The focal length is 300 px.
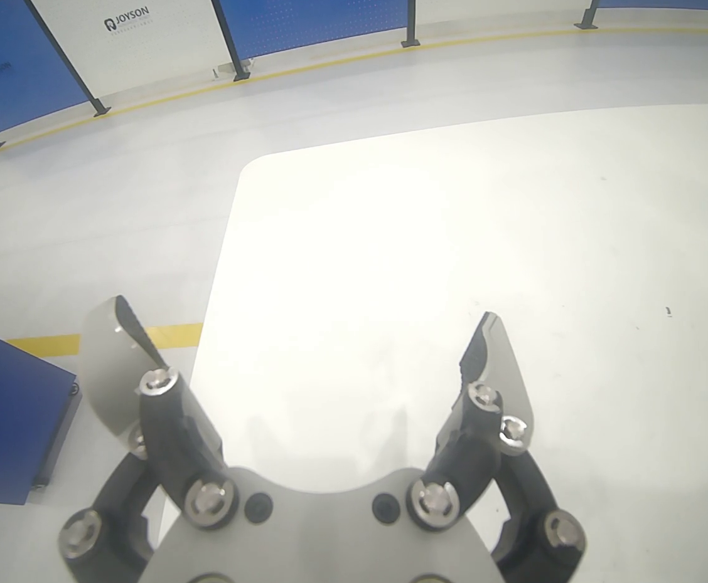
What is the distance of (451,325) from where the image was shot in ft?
1.01

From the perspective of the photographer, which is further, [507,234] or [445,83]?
[445,83]

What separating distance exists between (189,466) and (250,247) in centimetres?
36.6

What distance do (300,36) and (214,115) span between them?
3.376 ft

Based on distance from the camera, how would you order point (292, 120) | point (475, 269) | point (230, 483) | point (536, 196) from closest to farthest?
point (230, 483) < point (475, 269) < point (536, 196) < point (292, 120)

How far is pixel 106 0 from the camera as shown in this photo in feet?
6.75

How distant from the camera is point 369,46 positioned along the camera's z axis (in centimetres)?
257.0

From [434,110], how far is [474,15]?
1.30 meters

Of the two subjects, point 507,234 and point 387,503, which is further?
point 507,234

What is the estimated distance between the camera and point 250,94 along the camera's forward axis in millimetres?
2387

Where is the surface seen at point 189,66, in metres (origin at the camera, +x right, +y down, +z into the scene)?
(-1.507, -2.083, 2.596)

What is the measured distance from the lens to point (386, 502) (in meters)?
0.06

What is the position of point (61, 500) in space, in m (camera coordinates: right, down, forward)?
(-1.044, 0.750, 0.889)

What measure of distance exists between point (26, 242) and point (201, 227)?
1276 mm

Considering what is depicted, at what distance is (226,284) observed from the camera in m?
0.36

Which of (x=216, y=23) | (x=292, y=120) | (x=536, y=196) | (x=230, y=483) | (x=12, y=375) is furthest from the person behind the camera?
(x=216, y=23)

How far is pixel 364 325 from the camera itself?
1.032 ft

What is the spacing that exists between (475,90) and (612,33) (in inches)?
64.84

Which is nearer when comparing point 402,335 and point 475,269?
point 402,335

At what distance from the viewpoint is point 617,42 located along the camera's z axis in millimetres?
2288

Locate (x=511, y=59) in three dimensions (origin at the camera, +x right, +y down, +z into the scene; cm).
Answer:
(113.0, -166.3, 219.0)

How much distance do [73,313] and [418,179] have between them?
1694 mm

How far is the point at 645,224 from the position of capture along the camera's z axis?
36.2 cm
